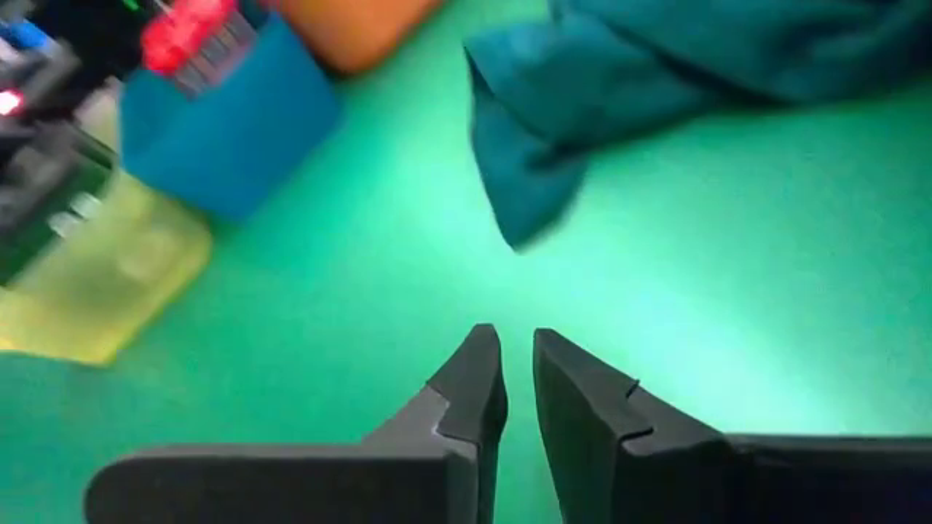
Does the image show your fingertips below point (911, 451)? No
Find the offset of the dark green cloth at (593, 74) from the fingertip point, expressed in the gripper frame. Right: 3.4 cm, up: 6.0 cm and forward: 8.7 cm
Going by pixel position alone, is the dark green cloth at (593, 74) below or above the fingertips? Above
